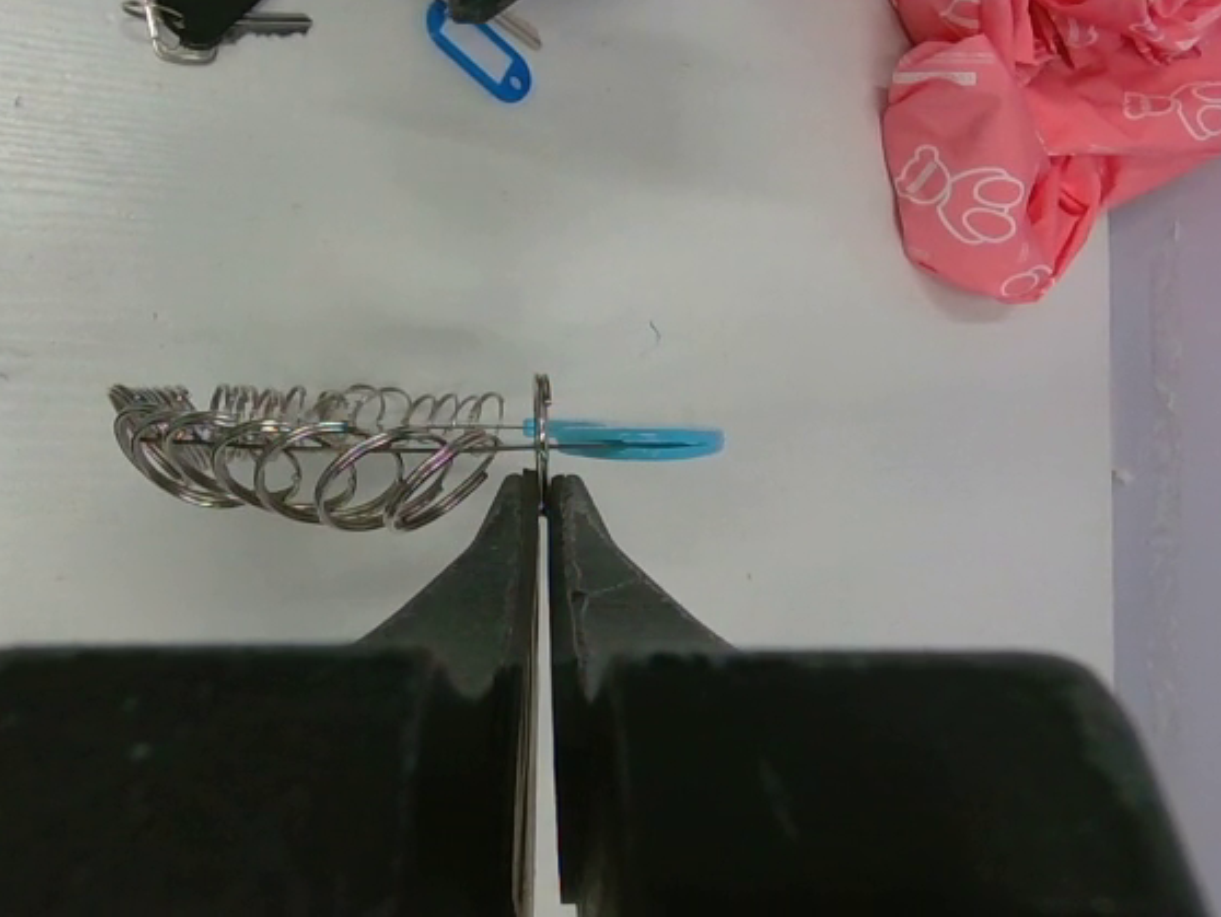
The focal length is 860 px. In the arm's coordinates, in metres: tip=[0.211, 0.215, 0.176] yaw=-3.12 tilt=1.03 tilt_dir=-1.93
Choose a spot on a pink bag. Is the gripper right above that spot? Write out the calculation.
Pink bag: pixel (1075, 3)
Where the gripper would land: (289, 454)
Offset right in the image ≈ 0.367 m
Offset up in the image ≈ 0.222 m
Image right, in the arm's axes = (cos(yaw), sin(yaw)) = (cos(-3.12), sin(-3.12)) = (-1.000, -0.022)
Image up, in the arm's axes = (-sin(yaw), cos(yaw)) = (0.022, -1.000)
Move = offset right * image right + offset up * image up = 0.367 * (-1.000, -0.022) + 0.222 * (0.022, -1.000) = (-0.362, -0.230) m
Target = tip + move = (0.211, 0.215) + (-0.362, -0.230) = (-0.151, -0.015) m
Distance to move = sqrt((-0.362)^2 + (-0.230)^2) = 0.429 m
Lined up (within 0.02 m)? 0.429 >= 0.02, so no
